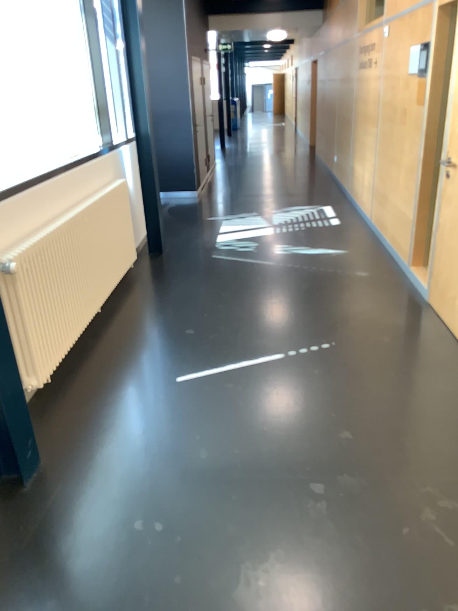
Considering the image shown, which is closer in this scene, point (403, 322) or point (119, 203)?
point (403, 322)

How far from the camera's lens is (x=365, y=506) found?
1995 millimetres

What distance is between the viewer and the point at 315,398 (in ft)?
8.87

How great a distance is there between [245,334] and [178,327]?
19.3 inches

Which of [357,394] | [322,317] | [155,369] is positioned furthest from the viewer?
[322,317]

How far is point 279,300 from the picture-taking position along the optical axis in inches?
155

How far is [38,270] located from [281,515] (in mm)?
1728

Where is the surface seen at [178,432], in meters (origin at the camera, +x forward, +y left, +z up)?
(2.49, 0.24, -0.66)

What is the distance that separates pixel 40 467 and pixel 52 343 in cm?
78

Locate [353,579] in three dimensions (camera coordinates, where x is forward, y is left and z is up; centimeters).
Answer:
(171, -43, -96)

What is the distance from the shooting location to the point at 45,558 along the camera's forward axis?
184 cm

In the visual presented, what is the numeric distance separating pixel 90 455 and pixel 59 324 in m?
0.92

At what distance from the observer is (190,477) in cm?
219

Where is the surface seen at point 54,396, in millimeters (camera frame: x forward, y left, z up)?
(2811, 968, -544)

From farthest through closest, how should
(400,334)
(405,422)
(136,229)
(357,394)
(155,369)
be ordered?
(136,229) → (400,334) → (155,369) → (357,394) → (405,422)

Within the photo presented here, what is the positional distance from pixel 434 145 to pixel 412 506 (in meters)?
2.81

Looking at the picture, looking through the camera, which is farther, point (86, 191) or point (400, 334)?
point (86, 191)

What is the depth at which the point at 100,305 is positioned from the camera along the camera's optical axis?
3.83 metres

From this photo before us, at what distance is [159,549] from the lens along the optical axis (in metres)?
1.86

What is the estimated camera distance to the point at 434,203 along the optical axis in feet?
12.7

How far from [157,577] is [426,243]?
10.3 ft

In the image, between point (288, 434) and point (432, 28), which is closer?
point (288, 434)

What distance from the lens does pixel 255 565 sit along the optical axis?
5.83 feet
